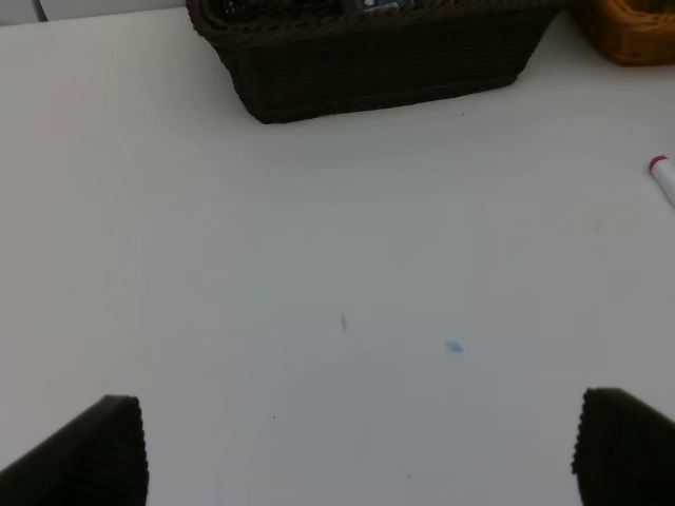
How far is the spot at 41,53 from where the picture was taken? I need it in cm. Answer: 54.3cm
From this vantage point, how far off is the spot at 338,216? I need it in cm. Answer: 42.9cm
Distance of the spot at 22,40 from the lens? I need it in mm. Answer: 555mm
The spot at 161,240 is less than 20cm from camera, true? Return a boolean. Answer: False
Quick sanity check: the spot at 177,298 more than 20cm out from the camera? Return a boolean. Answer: True
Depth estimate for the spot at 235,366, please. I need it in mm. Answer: 356mm
